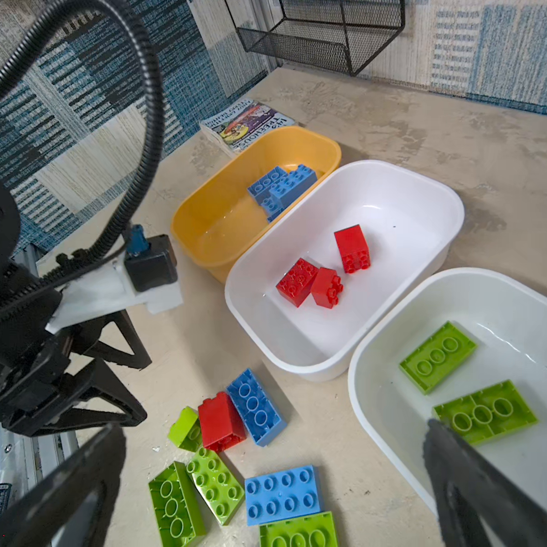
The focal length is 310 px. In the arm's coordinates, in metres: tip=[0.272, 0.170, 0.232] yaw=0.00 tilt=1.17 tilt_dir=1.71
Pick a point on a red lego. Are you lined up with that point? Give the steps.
Red lego: pixel (296, 283)
Where the gripper would land if it went straight down: (351, 502)
Gap right in the image ≈ -0.031 m
Gap up in the image ≈ 0.200 m
Image right, in the arm's axes = (cos(yaw), sin(yaw)) = (cos(0.00), sin(0.00)) = (1.000, 0.000)
Image up, in the arm's axes = (-sin(yaw), cos(yaw)) = (0.000, 1.000)
Move = gap right × image right + gap up × image up = -0.031 × (1.000, 0.000) + 0.200 × (0.000, 1.000) = (-0.031, 0.200) m
Target = tip + move = (0.272, 0.170) + (-0.031, 0.200) = (0.241, 0.370) m
Distance to move = √((-0.031)² + 0.200²) = 0.202 m
Lined up (within 0.02 m)? 0.202 ≥ 0.02, so no
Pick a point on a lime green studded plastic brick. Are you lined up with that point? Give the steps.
Lime green studded plastic brick: pixel (490, 413)
Where the gripper would land if it went straight down: (351, 502)
Gap right in the image ≈ 0.117 m
Gap up in the image ≈ 0.048 m
Image right, in the arm's axes = (cos(yaw), sin(yaw)) = (cos(0.00), sin(0.00)) = (1.000, 0.000)
Image up, in the arm's axes = (-sin(yaw), cos(yaw)) = (0.000, 1.000)
Move = gap right × image right + gap up × image up = 0.117 × (1.000, 0.000) + 0.048 × (0.000, 1.000) = (0.117, 0.048) m
Target = tip + move = (0.272, 0.170) + (0.117, 0.048) = (0.389, 0.218) m
Distance to move = √(0.117² + 0.048²) = 0.126 m
Lined up (within 0.02 m)? 0.126 ≥ 0.02, so no
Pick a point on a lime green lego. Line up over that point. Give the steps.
Lime green lego: pixel (174, 500)
Where the gripper would land if it went straight down: (351, 502)
Gap right in the image ≈ -0.159 m
Gap up in the image ≈ 0.005 m
Image right, in the arm's axes = (cos(yaw), sin(yaw)) = (cos(0.00), sin(0.00)) = (1.000, 0.000)
Image up, in the arm's axes = (-sin(yaw), cos(yaw)) = (0.000, 1.000)
Move = gap right × image right + gap up × image up = -0.159 × (1.000, 0.000) + 0.005 × (0.000, 1.000) = (-0.159, 0.005) m
Target = tip + move = (0.272, 0.170) + (-0.159, 0.005) = (0.113, 0.175) m
Distance to move = √((-0.159)² + 0.005²) = 0.159 m
Lined up before the move (within 0.02 m)? 0.159 ≥ 0.02, so no
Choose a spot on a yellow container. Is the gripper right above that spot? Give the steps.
Yellow container: pixel (220, 221)
Where the gripper would land if it went straight down: (351, 502)
Gap right in the image ≈ -0.153 m
Gap up in the image ≈ 0.356 m
Image right, in the arm's axes = (cos(yaw), sin(yaw)) = (cos(0.00), sin(0.00)) = (1.000, 0.000)
Image up, in the arm's axes = (-sin(yaw), cos(yaw)) = (0.000, 1.000)
Move = gap right × image right + gap up × image up = -0.153 × (1.000, 0.000) + 0.356 × (0.000, 1.000) = (-0.153, 0.356) m
Target = tip + move = (0.272, 0.170) + (-0.153, 0.356) = (0.119, 0.526) m
Distance to move = √((-0.153)² + 0.356²) = 0.387 m
Lined up (within 0.02 m)? 0.387 ≥ 0.02, so no
